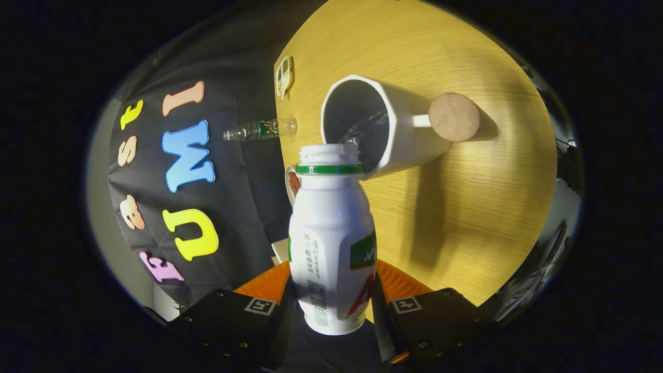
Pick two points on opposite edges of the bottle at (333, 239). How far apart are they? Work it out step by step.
Physical size ≈ 5.0 cm
Endpoints: (288, 239), (375, 239)
Size in the image = 375 - 288 = 87 px
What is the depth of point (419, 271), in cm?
27.4
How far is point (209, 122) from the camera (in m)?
0.583
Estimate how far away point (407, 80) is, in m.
0.168
